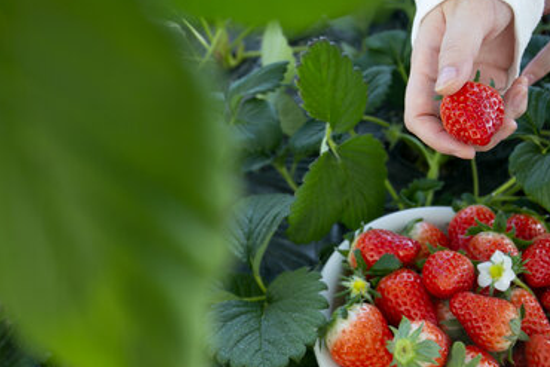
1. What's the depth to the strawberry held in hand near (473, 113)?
0.706 m
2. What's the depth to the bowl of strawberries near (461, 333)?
0.712 m
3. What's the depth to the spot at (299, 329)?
0.675 m
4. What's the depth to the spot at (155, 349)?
0.285 m
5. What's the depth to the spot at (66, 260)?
0.285 m
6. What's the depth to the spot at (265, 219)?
0.757 m
